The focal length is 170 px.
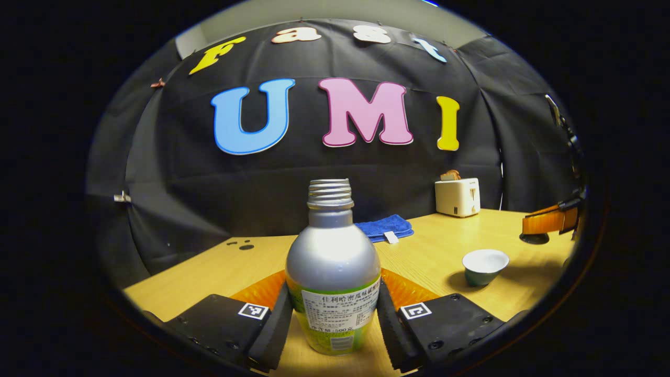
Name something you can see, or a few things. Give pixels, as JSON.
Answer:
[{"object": "silver water bottle", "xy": [333, 267]}, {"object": "open teacup", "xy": [484, 266]}]

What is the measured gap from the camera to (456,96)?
575mm

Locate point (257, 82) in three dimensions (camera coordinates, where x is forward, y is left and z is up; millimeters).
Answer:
(448, 285, 457)

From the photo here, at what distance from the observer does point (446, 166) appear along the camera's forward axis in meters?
0.66

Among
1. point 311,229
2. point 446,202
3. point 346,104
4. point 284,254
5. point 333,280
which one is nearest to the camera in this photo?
point 333,280

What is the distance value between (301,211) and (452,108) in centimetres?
90.8

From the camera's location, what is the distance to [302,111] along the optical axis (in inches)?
19.67

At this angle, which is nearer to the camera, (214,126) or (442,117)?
(214,126)

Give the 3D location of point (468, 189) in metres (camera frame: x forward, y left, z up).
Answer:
(0.520, -0.546, 0.005)

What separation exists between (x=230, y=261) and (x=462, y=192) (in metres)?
0.85

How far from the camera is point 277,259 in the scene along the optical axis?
15.14 inches

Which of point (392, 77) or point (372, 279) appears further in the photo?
point (392, 77)

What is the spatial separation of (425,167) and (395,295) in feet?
2.26

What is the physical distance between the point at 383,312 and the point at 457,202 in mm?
679

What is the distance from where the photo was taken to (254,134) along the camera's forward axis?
1.584 feet

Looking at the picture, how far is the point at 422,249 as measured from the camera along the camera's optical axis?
13.85 inches

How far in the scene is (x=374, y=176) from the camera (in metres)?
0.60

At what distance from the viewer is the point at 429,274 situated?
0.756ft
